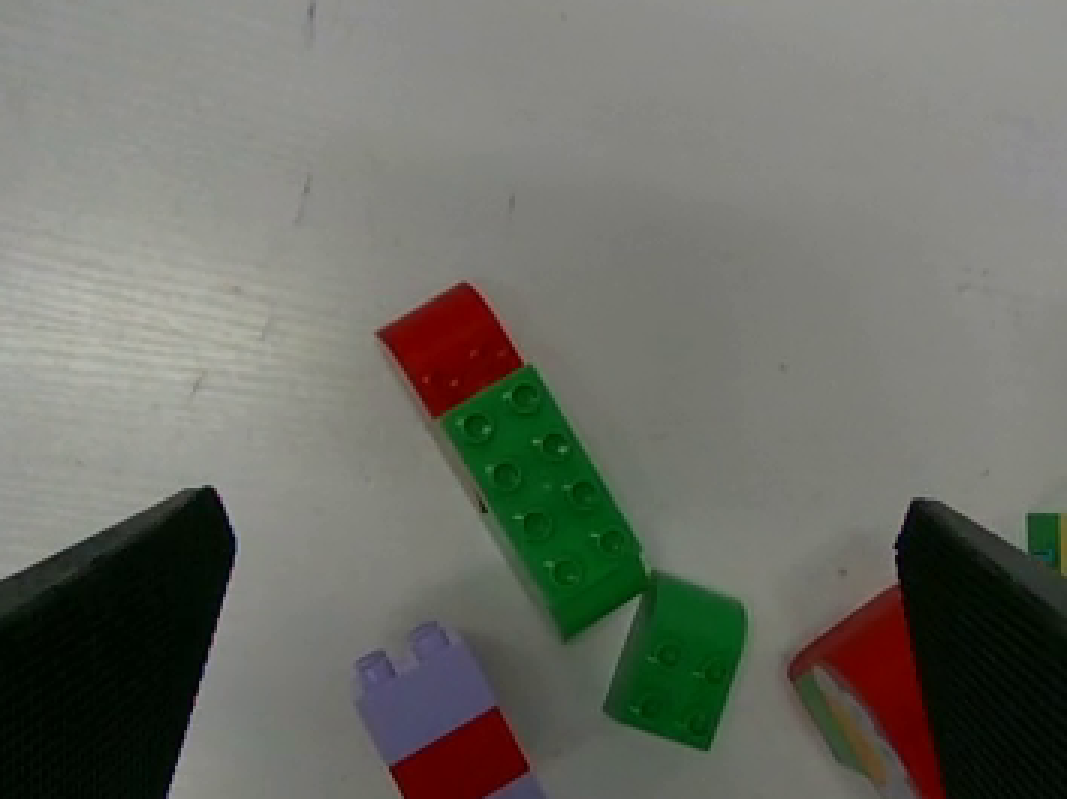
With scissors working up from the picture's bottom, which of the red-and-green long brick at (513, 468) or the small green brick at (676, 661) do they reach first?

The small green brick.

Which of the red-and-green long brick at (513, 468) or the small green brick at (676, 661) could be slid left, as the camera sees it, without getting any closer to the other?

The red-and-green long brick.

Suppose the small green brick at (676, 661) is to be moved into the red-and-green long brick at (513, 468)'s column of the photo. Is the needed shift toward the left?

Yes.

